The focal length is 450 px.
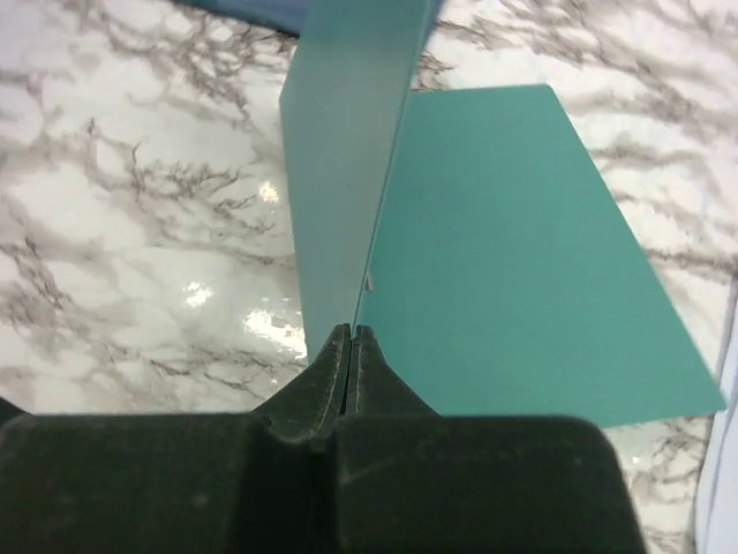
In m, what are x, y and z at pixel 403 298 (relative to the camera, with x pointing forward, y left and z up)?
(0.326, -0.022, -0.014)

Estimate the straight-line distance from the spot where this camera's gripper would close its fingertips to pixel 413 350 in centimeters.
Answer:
16.8

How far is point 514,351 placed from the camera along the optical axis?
31.2 cm

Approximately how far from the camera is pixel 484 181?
1.206ft

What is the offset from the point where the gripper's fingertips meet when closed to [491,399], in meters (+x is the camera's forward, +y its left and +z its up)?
(0.150, -0.085, -0.060)

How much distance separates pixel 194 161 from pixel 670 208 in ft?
1.324

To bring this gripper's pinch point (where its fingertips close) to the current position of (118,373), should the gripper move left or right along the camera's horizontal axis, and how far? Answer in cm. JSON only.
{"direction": "left", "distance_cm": 17.5}

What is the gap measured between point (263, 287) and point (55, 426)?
0.316 metres

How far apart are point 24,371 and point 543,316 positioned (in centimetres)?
37.3

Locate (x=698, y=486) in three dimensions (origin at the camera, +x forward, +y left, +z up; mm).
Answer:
(299, -218, -138)

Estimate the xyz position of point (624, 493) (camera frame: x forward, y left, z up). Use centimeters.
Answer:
(3.1, -1.8, -1.5)

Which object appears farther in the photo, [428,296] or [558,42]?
[558,42]

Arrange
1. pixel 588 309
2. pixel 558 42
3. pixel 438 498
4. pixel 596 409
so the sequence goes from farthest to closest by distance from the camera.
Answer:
pixel 558 42 > pixel 588 309 > pixel 596 409 > pixel 438 498

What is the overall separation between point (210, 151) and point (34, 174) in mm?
148

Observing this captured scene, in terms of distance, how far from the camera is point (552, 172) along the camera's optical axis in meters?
0.374

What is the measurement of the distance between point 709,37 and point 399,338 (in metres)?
0.444

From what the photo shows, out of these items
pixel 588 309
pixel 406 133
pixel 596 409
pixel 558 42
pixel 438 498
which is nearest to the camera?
pixel 438 498

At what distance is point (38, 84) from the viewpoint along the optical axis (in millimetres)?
411

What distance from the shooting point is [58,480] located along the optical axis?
31 mm

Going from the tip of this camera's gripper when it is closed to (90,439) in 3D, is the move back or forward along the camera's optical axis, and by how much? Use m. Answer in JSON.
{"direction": "back", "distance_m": 0.116}

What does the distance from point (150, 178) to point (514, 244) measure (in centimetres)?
30.2

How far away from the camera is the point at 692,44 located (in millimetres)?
442

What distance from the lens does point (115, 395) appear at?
315 millimetres

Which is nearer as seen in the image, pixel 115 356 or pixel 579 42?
pixel 115 356

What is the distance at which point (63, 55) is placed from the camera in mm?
423

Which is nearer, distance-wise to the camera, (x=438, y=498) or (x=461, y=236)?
(x=438, y=498)

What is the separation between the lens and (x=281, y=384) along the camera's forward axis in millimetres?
319
